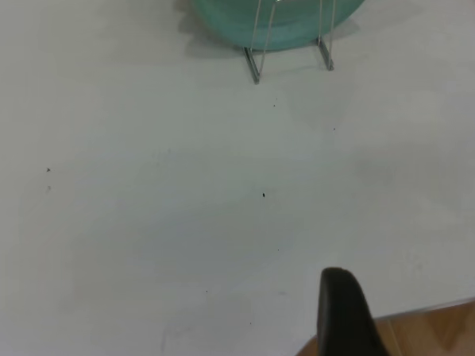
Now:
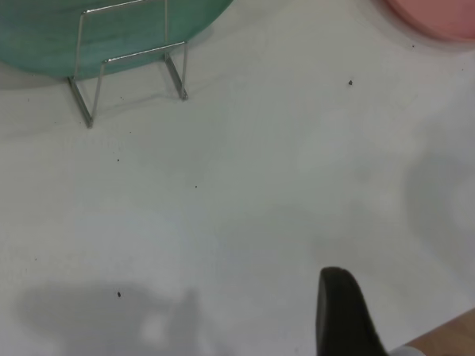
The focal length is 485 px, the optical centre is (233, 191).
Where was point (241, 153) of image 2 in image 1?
[370, 106]
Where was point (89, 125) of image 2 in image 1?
[256, 82]
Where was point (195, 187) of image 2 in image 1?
[331, 125]
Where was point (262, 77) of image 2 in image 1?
[390, 59]
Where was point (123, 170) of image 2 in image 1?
[278, 110]
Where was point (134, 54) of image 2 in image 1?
[295, 32]
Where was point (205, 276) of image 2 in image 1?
[333, 184]
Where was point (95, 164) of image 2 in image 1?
[259, 106]
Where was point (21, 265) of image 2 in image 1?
[202, 161]
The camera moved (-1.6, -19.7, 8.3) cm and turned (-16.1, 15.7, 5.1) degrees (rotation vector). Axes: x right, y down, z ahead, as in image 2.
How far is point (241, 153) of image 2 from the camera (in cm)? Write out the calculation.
In image 1: (370, 106)
Lens distortion: small
Corrected for the turn = (370, 106) rotated by (16.1, -15.7, -5.1) degrees = (224, -47)
Disparity in y = -47 − 153 = -200 px
Pixels from centre = -47 − 191 = -238 px
Depth = (focal length × move down − pixels from centre × move ahead) / disparity = (485 × (-19.7) − (-238) × 8.3) / (-200) = (-9554.5 − (-1975.4)) / (-200) = -7579.1 / (-200) = 37.9 cm
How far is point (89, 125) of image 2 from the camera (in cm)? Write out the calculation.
In image 1: (256, 82)
Lens distortion: small
Corrected for the turn = (256, 82) rotated by (16.1, -15.7, -5.1) degrees = (97, -77)
Disparity in y = -77 − 125 = -202 px
Pixels from centre = -77 − 191 = -268 px
Depth = (focal length × move down − pixels from centre × move ahead) / disparity = (485 × (-19.7) − (-268) × 8.3) / (-202) = (-9554.5 − (-2224.4)) / (-202) = -7330.1 / (-202) = 36.3 cm
